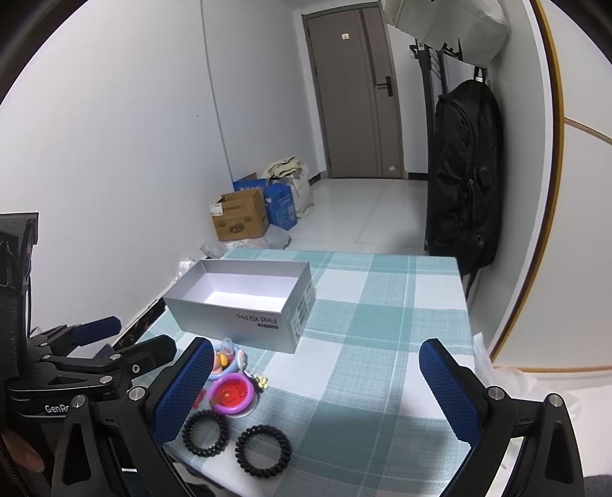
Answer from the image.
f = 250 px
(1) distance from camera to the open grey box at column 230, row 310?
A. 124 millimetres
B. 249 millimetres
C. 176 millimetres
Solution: B
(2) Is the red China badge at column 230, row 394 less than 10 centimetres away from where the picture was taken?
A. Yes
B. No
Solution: B
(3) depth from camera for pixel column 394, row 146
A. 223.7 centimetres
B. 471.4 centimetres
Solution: A
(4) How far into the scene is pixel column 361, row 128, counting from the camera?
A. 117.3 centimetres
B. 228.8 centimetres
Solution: B
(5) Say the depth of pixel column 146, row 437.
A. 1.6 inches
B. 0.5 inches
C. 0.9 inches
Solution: A
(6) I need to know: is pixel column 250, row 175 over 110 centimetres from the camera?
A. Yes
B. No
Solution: A
